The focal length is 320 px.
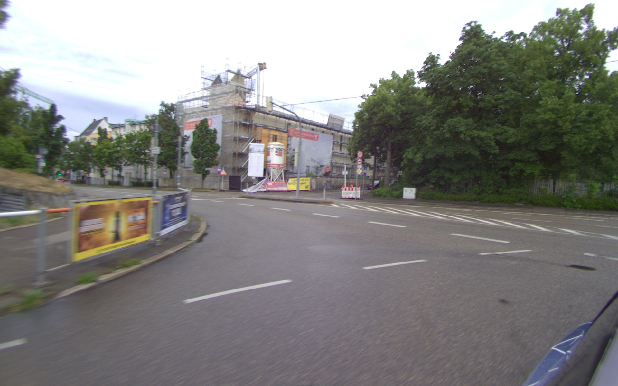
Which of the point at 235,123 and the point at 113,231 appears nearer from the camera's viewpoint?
the point at 113,231

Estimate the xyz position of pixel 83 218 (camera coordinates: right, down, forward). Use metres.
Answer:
(-3.33, 0.43, 4.82)

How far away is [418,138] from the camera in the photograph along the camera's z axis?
38980 millimetres

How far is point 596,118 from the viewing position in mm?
20403

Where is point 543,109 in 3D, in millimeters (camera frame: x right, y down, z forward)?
(16060, -5192, 21480)

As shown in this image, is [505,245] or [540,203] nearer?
[505,245]

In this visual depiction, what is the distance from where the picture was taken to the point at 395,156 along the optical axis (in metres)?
36.2

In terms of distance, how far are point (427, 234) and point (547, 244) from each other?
2.77 m

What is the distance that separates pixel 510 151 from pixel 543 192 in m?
4.37

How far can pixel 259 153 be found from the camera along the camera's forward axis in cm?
4265

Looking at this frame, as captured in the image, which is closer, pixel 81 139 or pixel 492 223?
pixel 492 223

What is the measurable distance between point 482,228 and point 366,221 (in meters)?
3.68

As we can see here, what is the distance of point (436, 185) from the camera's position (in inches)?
1183

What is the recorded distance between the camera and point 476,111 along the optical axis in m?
30.5

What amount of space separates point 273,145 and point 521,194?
2883 centimetres

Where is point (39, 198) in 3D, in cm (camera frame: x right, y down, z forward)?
(-783, 27, 941)

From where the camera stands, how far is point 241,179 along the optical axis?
135 feet

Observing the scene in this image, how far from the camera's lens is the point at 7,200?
28.9 ft

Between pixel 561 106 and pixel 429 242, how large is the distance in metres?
21.1

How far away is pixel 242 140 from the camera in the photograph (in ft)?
152

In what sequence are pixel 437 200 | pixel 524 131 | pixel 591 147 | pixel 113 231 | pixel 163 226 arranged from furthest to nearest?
pixel 437 200 > pixel 524 131 > pixel 591 147 > pixel 163 226 > pixel 113 231

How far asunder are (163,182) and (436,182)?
47.7m

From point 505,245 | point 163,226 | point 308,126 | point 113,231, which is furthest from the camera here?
point 308,126
